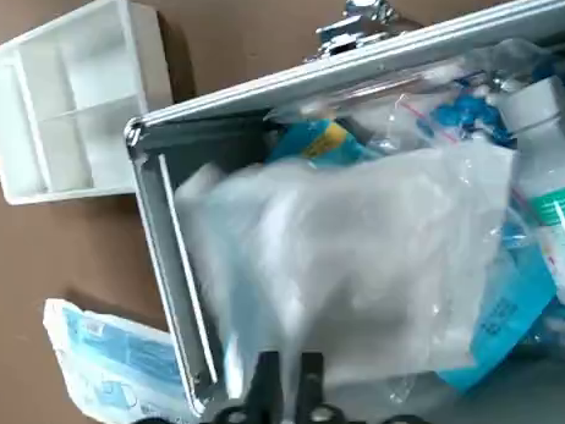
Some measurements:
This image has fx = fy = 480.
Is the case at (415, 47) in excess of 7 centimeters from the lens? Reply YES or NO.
YES
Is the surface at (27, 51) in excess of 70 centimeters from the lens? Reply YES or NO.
NO
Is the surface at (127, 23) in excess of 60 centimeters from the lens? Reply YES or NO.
NO
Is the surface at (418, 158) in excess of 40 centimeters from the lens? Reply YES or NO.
NO
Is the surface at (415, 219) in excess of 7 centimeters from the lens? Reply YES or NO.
YES
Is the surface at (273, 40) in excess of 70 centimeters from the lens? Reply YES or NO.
NO
